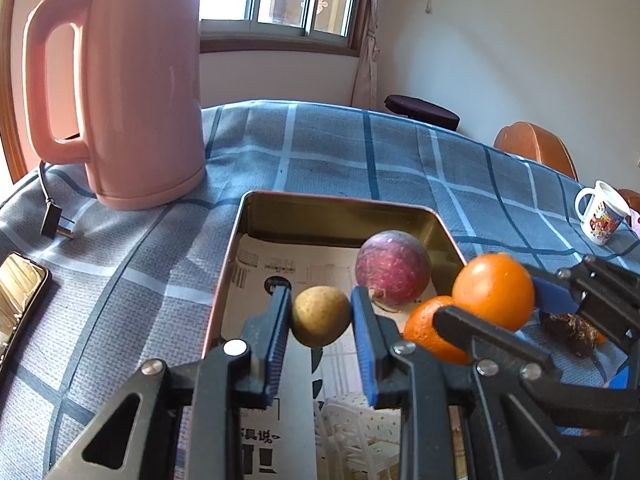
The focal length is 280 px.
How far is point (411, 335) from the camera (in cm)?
14.2
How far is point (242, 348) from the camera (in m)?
0.076
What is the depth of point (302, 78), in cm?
157.3
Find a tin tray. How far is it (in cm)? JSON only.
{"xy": [342, 205], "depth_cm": 20.6}
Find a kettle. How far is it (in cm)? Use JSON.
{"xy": [142, 86], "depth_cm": 18.3}
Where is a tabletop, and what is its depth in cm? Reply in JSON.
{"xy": [328, 150], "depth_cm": 33.2}
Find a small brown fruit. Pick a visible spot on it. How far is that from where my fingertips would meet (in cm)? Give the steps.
Where the fingertips would meet: at (319, 296), depth ≈ 13.1 cm
Small brown fruit: at (320, 316), depth ≈ 10.2 cm
Forward = object depth − fingertip depth = 10.2 − 13.1 = -2.9 cm
Right of the fingertips ≈ 0.0 cm
Down from the fingertips ≈ 0.0 cm
Distance = √(forward² + right² + down²) = √((-2.9)² + 0.0² + 0.0²) = 2.9 cm
